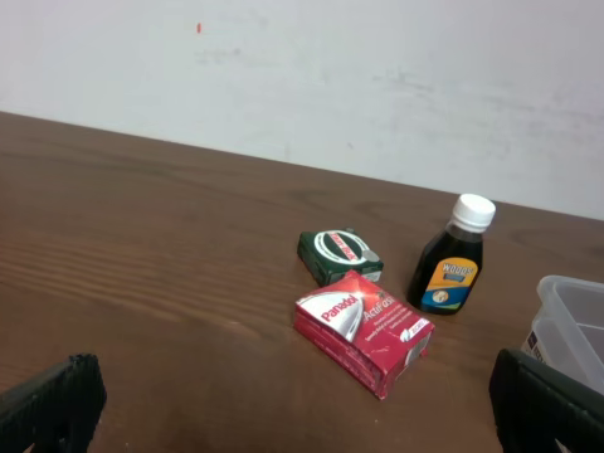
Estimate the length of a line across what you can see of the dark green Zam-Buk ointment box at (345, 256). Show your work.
Physical span ≈ 7.2 cm
Opposite edges: (303, 259), (377, 255)
Apparent span = √((377 − 303)² + (259 − 255)²) = 74 px
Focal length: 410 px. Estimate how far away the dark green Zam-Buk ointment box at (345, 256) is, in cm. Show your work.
Distance from the camera = focal length × physical span / apparent span = 410 × 7.2 / 74 = 39.9 cm
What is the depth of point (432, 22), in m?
0.494
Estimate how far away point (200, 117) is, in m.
0.597
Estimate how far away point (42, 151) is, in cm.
54.1
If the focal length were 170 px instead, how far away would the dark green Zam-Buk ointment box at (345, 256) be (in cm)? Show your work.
Distance from the camera = focal length × physical span / apparent span = 170 × 7.2 / 74 = 16.5 cm
